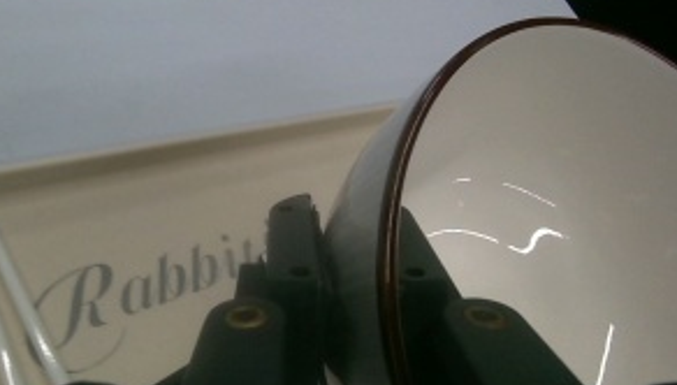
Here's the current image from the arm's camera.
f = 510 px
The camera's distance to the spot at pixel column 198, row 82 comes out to 23 cm.
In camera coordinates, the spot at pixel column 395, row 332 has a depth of 7 cm.
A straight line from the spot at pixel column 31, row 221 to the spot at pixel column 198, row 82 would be 10 cm long.
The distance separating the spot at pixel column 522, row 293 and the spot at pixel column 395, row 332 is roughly 12 cm.
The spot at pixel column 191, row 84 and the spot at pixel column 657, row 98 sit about 17 cm from each other.
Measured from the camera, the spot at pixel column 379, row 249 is 8 cm away.
